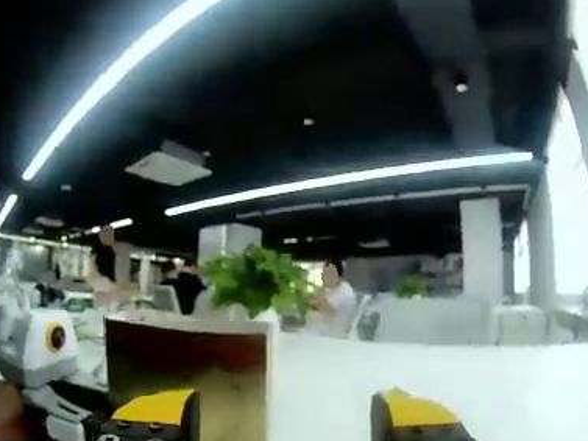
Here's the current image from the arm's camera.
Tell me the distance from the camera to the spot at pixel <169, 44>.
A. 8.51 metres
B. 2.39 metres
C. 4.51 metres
B
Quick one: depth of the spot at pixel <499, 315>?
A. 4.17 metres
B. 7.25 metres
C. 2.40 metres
C
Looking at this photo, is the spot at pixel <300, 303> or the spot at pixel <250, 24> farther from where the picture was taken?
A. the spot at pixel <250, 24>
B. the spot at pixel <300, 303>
A
